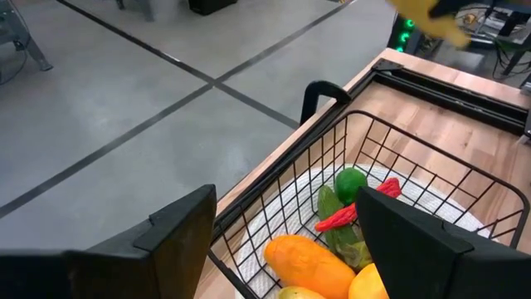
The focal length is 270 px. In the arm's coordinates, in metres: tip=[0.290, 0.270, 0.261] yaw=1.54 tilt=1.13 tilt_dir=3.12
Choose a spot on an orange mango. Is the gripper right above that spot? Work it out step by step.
Orange mango: at (311, 262)
Going straight down, the gripper lands: below the picture
Error right in the picture ~ 0.035 m
Error up in the picture ~ 0.060 m
Picture right, in the arm's axes = (cos(yaw), sin(yaw)) = (cos(1.54), sin(1.54)) = (0.031, 1.000)
Picture up, in the arm's axes = (-sin(yaw), cos(yaw)) = (-1.000, 0.031)
Move = error right * picture right + error up * picture up = 0.035 * (0.031, 1.000) + 0.060 * (-1.000, 0.031) = (-0.059, 0.037) m
Goal = tip + move = (0.290, 0.270) + (-0.059, 0.037) = (0.231, 0.307) m
Distance to move = sqrt((-0.059)**2 + 0.037**2) = 0.070 m
Lined up (within 0.02 m)? 0.070 >= 0.02, so no
